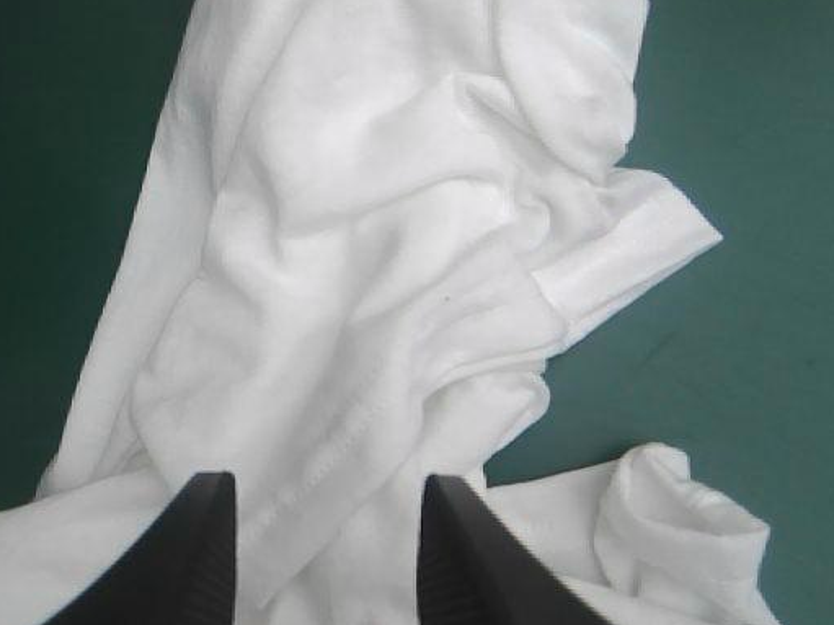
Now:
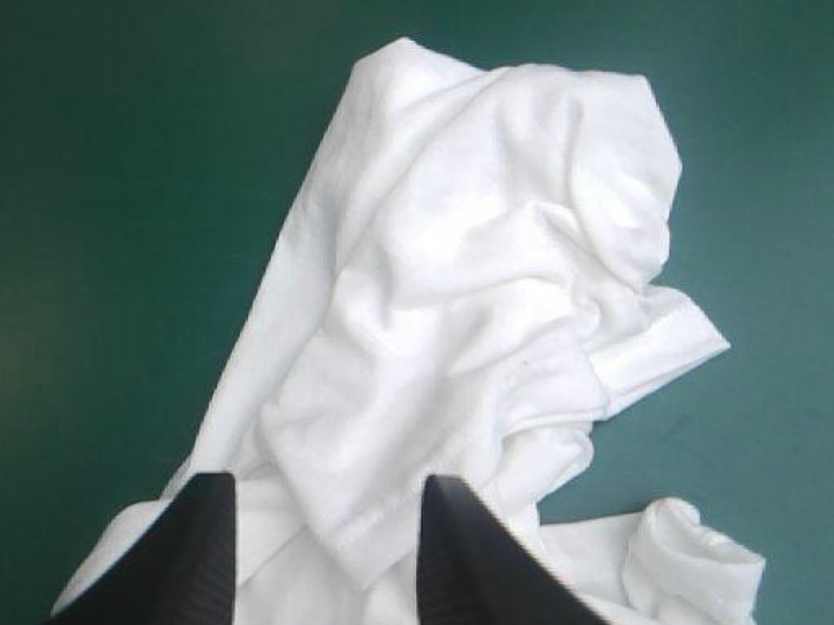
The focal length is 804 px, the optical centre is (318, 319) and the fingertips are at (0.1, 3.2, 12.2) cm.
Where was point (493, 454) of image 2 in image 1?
[412, 423]
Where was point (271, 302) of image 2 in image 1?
[146, 239]
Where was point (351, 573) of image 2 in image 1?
[245, 590]
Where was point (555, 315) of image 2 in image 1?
[490, 226]
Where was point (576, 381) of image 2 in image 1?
[520, 311]
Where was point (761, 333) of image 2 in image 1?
[764, 216]
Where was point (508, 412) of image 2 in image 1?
[429, 364]
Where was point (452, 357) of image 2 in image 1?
[359, 296]
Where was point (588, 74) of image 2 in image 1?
out of view
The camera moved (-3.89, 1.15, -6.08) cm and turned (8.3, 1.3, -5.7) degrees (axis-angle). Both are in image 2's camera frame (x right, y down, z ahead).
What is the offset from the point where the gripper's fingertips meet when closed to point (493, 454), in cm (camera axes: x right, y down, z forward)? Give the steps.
Match in image 1: (412, 423)
Lens distortion: small
Corrected for the turn = (412, 423) rotated by (-8.3, -1.3, 5.7) degrees = (379, 552)
Parallax in x = 379 - 493 = -114 px
Pixels from centre = 379 - 318 = 61 px
Depth = (focal length * move right - pixels from centre * move ahead) / parallax = (804 * (-3.89) - 61 * (-6.08)) / (-114) = (-3127.56 - (-370.88)) / (-114) = -2756.68 / (-114) = 24.2 cm
Right of the camera = (x - centre x) * depth / focal length = (493 - 318) * 24.2 / 804 = 5.3 cm
Down from the camera = (y - centre y) * depth / focal length = (454 - 319) * 24.2 / 804 = 4.1 cm
Offset = (right, down, depth) - fingertips = (5.3, 4.1, 24.2) - (0.1, 3.2, 12.2) = (5.2, 0.9, 12.0) cm
Between the fingers? no
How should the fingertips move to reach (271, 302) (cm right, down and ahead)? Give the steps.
Match in image 1: (146, 239)
Lens distortion: small
Corrected for the turn = (146, 239) rotated by (-8.3, -1.3, 5.7) degrees = (131, 338)
Parallax in x = 131 - 271 = -140 px
Pixels from centre = 131 - 318 = -187 px
Depth = (focal length * move right - pixels from centre * move ahead) / parallax = (804 * (-3.89) - (-187) * (-6.08)) / (-140) = (-3127.56 - 1136.96) / (-140) = -4264.52 / (-140) = 30.5 cm
Right of the camera = (x - centre x) * depth / focal length = (271 - 318) * 30.5 / 804 = -1.8 cm
Down from the camera = (y - centre y) * depth / focal length = (302 - 319) * 30.5 / 804 = -0.6 cm
Offset = (right, down, depth) - fingertips = (-1.8, -0.6, 30.5) - (0.1, 3.2, 12.2) = (-1.9, -3.8, 18.3) cm
Between the fingers? no
